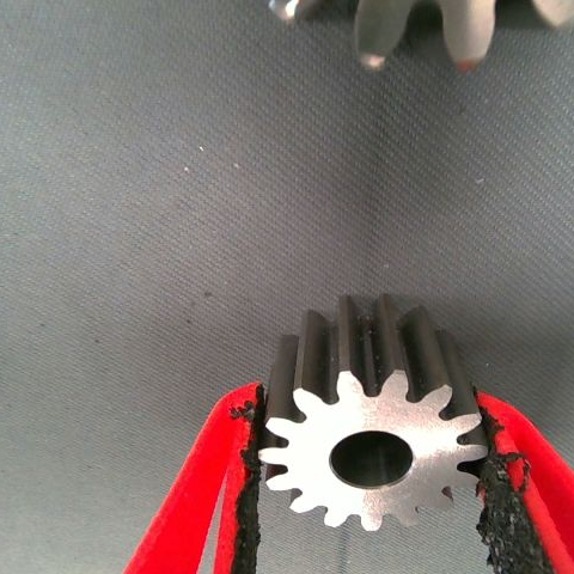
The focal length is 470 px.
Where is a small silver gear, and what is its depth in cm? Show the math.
Location: (370, 455)
Edges: (266, 440), (470, 387)
Size in pixels = √((470 - 266)² + (440 - 387)²) = 211 px
Physical size ≈ 3.8 cm
Distance = focal length × physical size / size in pixels = 470 × 3.8 / 211 = 8.5 cm
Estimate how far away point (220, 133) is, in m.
0.082
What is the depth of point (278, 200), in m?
0.088
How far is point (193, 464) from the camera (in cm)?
7.2
